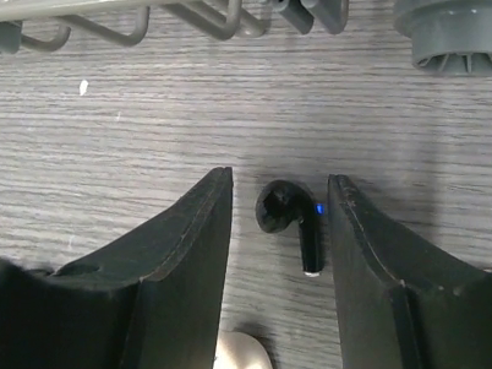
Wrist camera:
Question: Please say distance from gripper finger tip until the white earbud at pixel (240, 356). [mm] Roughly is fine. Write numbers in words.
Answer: Fifty-three millimetres

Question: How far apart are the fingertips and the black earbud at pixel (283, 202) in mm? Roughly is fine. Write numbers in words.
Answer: Four millimetres

